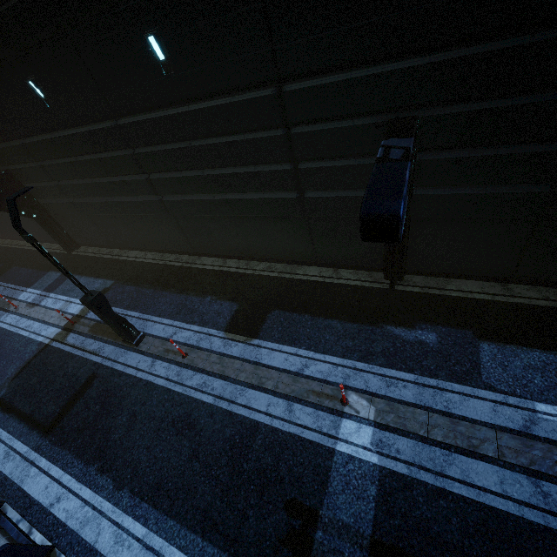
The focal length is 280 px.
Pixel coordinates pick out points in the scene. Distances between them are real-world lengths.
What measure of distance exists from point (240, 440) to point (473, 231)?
826cm

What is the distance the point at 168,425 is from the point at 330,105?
9201mm

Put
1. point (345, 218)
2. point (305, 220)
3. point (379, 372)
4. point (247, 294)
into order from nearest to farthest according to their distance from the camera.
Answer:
point (379, 372)
point (345, 218)
point (305, 220)
point (247, 294)

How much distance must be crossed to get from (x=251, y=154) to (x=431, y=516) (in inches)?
368

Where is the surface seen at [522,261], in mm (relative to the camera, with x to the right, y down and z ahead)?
(6763, -470, 7715)

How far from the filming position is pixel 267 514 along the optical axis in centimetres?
581

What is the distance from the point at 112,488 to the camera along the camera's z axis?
689 centimetres

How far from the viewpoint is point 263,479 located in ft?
20.6

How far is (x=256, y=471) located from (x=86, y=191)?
43.2 feet

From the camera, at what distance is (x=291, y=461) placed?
6.37m

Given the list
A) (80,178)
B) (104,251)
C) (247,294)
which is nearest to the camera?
(247,294)

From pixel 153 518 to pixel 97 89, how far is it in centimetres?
1193

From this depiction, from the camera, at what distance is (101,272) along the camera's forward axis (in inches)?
559

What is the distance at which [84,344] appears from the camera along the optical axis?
10.8m

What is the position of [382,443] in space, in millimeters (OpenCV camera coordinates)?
(2312, 3666, 6191)

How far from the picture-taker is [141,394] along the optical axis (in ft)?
28.2

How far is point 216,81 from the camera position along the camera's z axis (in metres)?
7.23

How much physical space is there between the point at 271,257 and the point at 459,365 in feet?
24.0

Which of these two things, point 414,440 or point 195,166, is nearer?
point 414,440

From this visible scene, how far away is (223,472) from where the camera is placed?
21.5ft

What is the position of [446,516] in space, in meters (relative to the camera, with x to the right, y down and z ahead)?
(3.12, 4.41, 5.16)

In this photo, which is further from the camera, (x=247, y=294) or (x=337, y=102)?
(x=247, y=294)

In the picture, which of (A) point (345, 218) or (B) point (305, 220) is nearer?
(A) point (345, 218)
